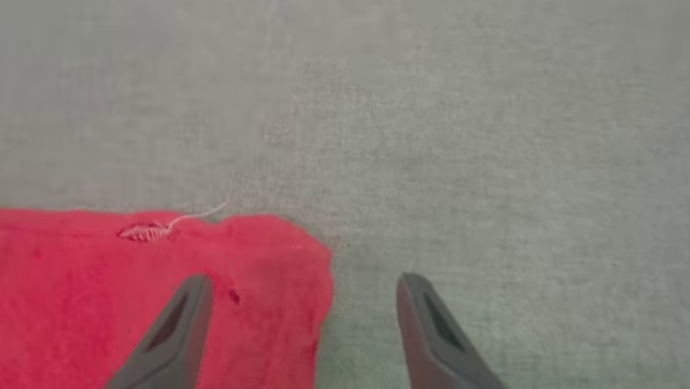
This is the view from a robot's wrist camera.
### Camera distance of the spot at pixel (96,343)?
14.4 cm or so.

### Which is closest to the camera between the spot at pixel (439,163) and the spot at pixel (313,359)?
It's the spot at pixel (313,359).

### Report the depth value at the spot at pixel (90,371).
The spot at pixel (90,371) sits about 14.0 cm away.

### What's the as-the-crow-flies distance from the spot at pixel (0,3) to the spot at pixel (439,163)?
Estimated: 26.7 cm.

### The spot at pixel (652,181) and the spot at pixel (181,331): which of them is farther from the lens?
The spot at pixel (652,181) is more distant.

